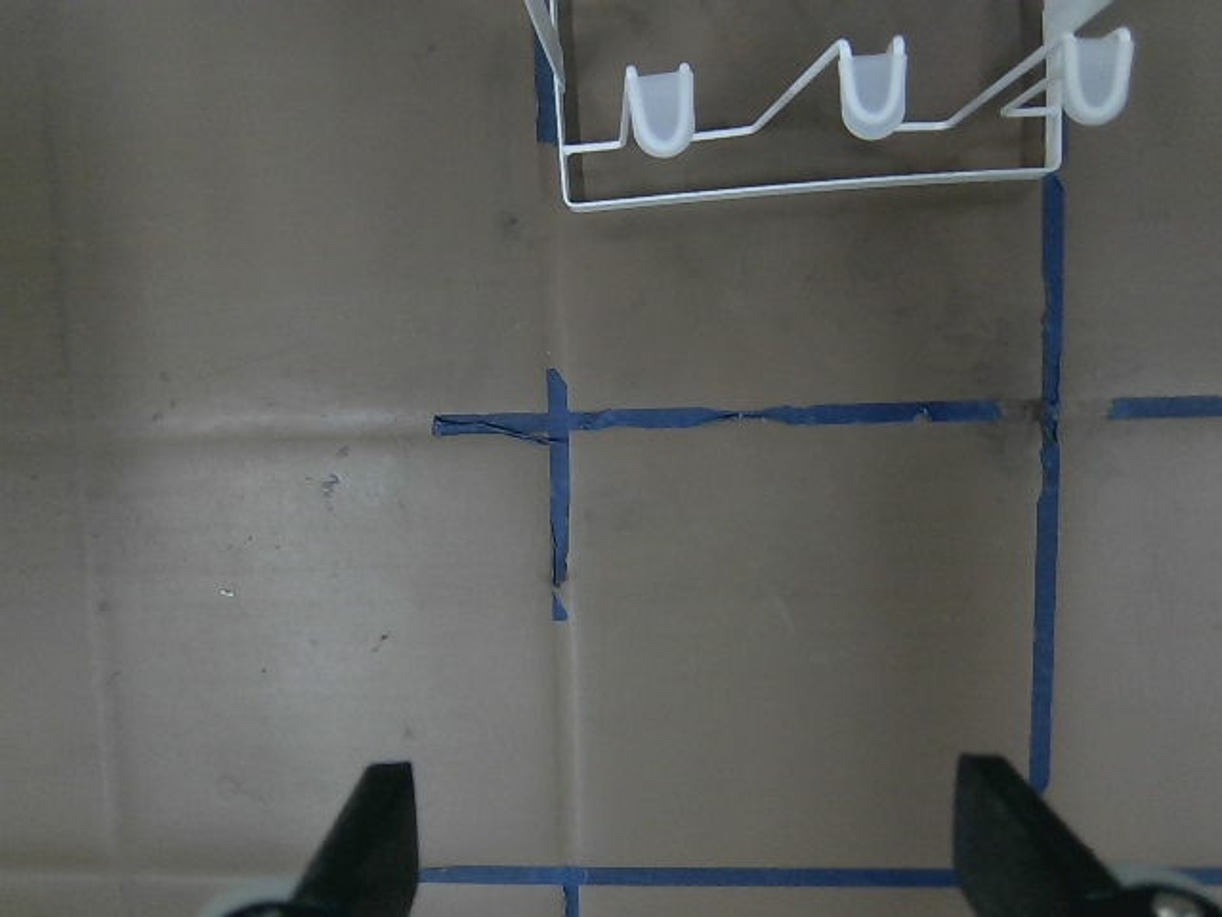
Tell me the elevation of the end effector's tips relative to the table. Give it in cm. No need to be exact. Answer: about 29 centimetres
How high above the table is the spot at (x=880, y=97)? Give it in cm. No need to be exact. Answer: about 18 centimetres
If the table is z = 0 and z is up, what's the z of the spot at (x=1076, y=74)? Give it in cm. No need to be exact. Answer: about 17 centimetres
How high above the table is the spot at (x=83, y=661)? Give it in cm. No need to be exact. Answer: about 0 centimetres
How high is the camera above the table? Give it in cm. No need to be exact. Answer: about 44 centimetres
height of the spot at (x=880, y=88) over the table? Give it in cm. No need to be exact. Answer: about 18 centimetres
